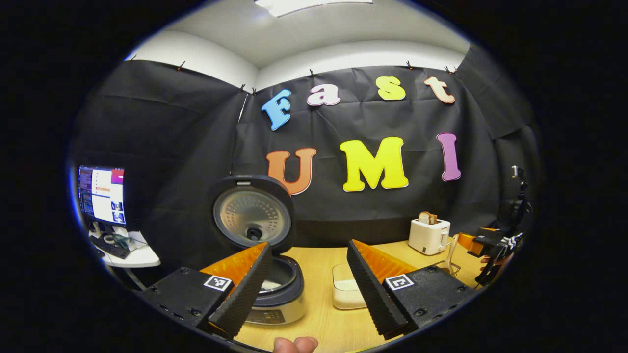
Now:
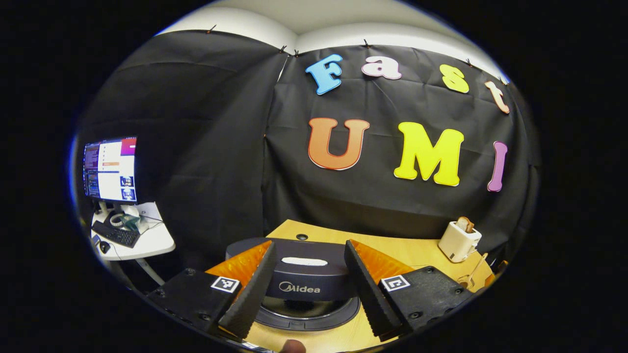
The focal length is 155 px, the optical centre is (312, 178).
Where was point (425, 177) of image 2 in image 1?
[372, 186]
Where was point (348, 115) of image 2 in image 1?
[297, 145]
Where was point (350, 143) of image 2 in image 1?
[302, 170]
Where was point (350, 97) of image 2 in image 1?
[298, 129]
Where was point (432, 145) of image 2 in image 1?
[373, 156]
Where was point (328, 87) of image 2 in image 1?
[280, 122]
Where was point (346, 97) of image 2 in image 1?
[295, 129]
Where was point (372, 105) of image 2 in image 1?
[317, 132]
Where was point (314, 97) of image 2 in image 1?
[269, 133]
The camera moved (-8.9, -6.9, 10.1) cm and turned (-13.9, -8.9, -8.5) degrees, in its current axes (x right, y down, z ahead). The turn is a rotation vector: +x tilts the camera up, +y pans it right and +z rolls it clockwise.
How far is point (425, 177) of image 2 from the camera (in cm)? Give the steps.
Match in image 1: (372, 186)
Lens distortion: too large to triangulate
Estimated depth ≈ 55.0 cm
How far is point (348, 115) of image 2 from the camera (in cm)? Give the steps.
Match in image 1: (297, 145)
Lens distortion: too large to triangulate
Estimated depth ≈ 72.3 cm
